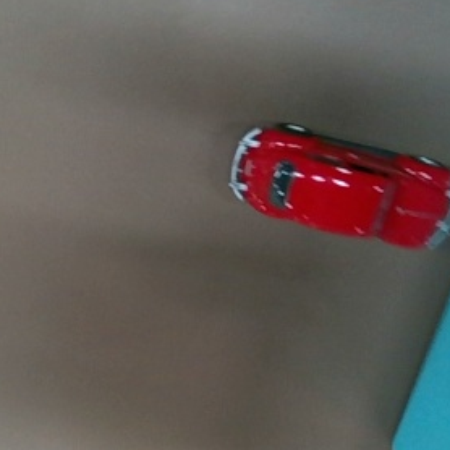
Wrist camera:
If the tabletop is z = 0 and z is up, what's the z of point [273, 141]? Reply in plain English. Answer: Relative to the tabletop, the height of point [273, 141] is 2 cm.
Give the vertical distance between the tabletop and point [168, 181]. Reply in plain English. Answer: Point [168, 181] is 0 cm above the tabletop.
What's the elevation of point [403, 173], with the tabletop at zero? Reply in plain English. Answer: Measured up from the tabletop, point [403, 173] is at 3 cm.
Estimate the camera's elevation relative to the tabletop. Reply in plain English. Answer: The lens's height over the tabletop is 33 cm.
